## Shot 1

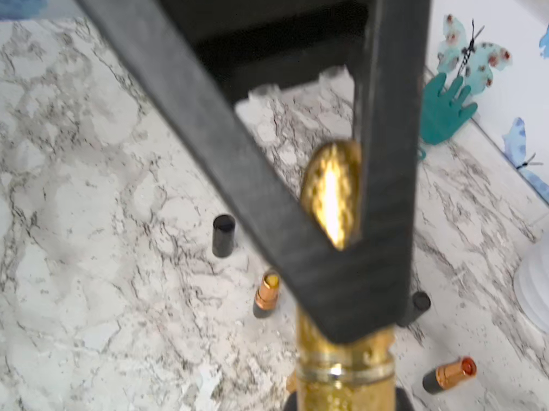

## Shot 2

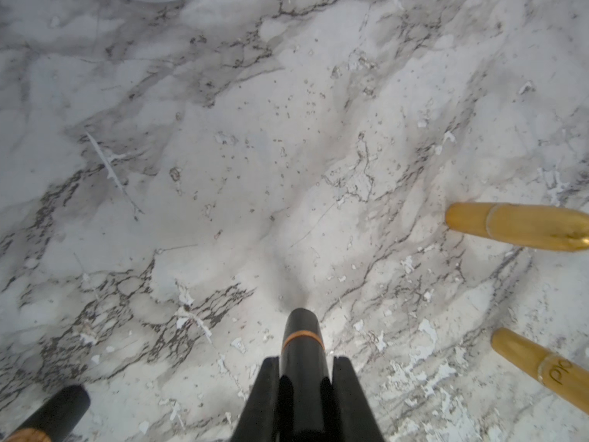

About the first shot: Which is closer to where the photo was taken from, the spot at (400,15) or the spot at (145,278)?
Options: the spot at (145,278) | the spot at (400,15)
the spot at (400,15)
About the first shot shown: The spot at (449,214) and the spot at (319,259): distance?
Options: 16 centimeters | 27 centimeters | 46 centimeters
46 centimeters
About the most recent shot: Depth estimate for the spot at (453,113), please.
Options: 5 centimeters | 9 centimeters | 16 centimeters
16 centimeters
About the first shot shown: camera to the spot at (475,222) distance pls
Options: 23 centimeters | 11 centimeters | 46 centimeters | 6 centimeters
46 centimeters
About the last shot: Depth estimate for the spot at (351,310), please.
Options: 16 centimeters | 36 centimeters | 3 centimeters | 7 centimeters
16 centimeters
